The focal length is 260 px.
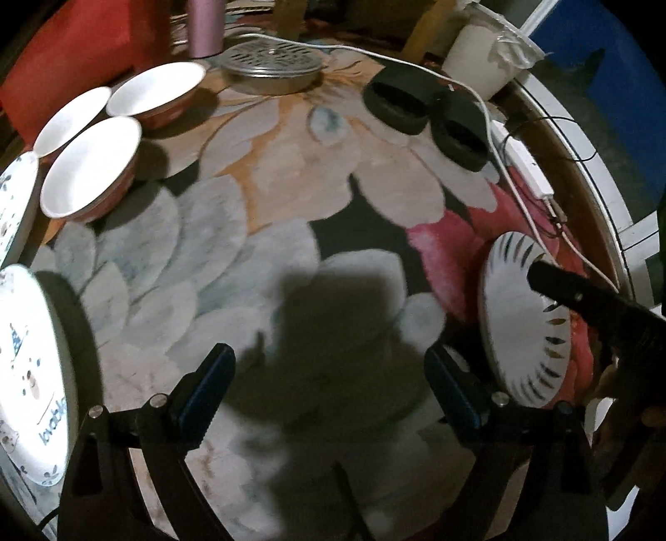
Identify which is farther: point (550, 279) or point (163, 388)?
point (163, 388)

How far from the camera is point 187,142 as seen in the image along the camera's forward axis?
20.2 centimetres

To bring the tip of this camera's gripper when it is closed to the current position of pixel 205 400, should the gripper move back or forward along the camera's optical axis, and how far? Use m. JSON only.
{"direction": "back", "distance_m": 0.052}

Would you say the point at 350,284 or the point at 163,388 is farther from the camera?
the point at 350,284

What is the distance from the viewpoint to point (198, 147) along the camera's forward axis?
203mm

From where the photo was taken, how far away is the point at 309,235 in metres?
0.20

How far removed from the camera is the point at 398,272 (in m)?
0.21

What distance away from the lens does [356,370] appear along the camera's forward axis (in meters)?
0.18

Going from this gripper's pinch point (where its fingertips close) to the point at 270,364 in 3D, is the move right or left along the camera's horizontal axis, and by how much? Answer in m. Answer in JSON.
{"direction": "left", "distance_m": 0.042}

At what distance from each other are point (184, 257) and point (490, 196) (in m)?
0.37

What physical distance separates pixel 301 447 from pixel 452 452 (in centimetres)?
13.6

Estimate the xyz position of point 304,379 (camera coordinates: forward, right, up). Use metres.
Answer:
(0.166, -0.019, -0.071)

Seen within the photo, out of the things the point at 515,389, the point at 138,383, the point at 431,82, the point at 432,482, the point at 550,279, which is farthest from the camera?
the point at 431,82

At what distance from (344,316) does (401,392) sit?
0.08m

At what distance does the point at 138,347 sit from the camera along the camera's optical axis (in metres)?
0.14

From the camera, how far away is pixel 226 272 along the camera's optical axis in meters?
0.17

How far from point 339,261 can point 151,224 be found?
16.1 cm

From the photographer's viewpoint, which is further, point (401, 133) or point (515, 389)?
point (401, 133)

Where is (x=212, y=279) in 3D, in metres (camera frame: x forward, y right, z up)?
(0.170, -0.086, -0.002)

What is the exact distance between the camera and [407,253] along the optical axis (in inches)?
8.74

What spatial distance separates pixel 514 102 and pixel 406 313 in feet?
2.43

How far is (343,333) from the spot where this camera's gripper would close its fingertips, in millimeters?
54

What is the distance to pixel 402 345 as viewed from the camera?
0.631ft

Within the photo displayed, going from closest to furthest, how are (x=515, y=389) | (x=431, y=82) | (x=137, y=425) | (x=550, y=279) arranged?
(x=137, y=425)
(x=550, y=279)
(x=515, y=389)
(x=431, y=82)

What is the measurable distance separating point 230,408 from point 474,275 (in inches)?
9.93

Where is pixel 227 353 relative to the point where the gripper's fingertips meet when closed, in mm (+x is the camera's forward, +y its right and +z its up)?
(-27, -46, 1)

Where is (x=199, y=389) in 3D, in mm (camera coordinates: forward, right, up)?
(76, -47, -40)
